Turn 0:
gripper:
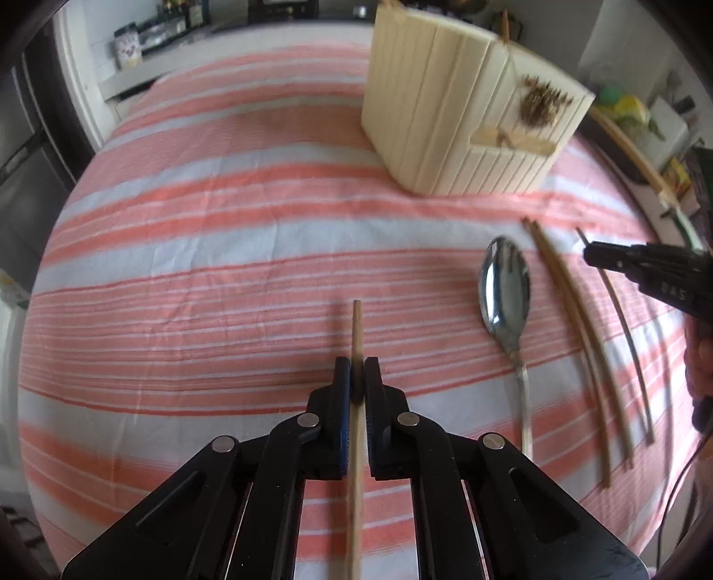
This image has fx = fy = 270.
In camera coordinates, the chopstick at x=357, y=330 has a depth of 13.1 centimeters.
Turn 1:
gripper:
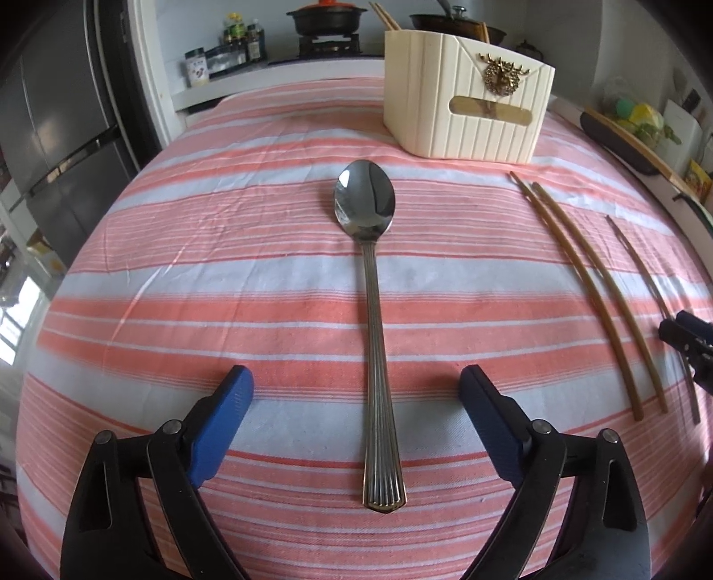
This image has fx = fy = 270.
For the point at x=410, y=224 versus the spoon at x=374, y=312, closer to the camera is the spoon at x=374, y=312.
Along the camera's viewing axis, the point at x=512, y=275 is 14.3 centimeters out.
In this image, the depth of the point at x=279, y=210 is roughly 18.1 centimeters.
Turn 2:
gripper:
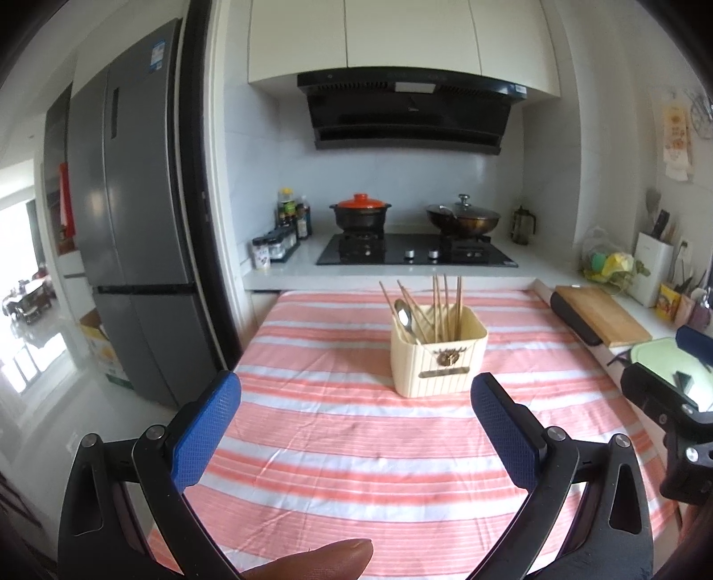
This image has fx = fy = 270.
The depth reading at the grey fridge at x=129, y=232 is 78.4 centimeters.
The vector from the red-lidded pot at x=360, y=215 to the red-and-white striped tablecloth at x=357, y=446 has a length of 82.4 centimeters.
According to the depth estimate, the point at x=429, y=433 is 39.6 centimeters from the camera.
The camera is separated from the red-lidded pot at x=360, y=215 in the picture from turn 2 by 100.9 centimeters.
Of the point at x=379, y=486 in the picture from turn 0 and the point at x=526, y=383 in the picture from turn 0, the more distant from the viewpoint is the point at x=526, y=383 in the picture from turn 0.
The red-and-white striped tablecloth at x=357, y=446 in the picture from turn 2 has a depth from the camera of 38.3 centimeters.
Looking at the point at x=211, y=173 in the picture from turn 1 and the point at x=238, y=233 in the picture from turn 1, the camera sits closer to the point at x=238, y=233 in the picture from turn 1.
